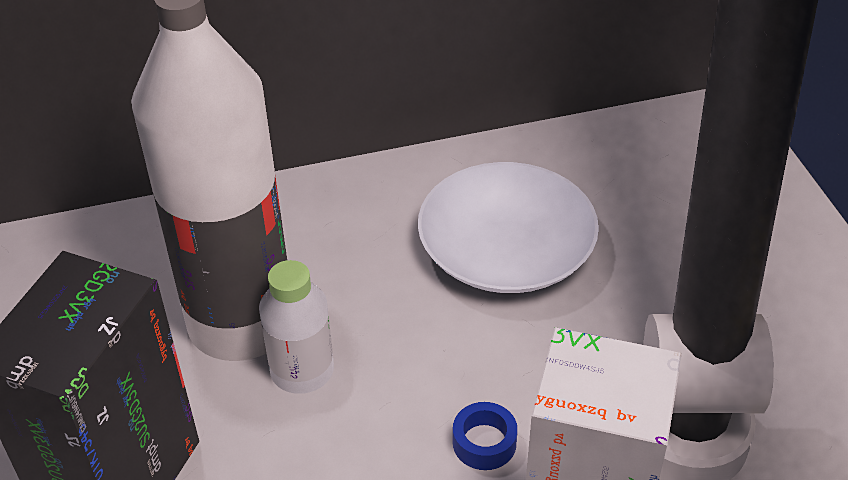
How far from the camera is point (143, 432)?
2.559 ft

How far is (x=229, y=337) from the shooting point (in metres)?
0.90

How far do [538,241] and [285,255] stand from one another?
0.23 metres

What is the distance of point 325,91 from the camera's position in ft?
3.38

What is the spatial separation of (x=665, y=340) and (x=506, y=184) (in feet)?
0.98

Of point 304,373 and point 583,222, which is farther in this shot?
point 583,222

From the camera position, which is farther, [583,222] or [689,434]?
[583,222]

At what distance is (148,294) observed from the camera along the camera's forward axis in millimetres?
736

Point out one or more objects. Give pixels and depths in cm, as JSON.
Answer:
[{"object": "bottle", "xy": [296, 329], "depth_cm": 84.7}, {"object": "bowl", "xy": [508, 227], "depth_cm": 101.7}]

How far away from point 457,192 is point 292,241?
150 millimetres

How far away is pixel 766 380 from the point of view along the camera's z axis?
2.519ft

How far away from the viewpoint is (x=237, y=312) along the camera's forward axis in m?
0.88

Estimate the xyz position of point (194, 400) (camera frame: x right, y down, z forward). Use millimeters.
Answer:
(-176, 123, 897)

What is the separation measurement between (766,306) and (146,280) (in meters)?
0.51

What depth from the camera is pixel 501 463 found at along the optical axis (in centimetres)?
84.9

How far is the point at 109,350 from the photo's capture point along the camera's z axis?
0.71 metres

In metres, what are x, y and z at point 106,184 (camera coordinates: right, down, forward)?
(-0.282, -0.049, 1.036)

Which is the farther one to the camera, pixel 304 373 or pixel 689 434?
pixel 304 373
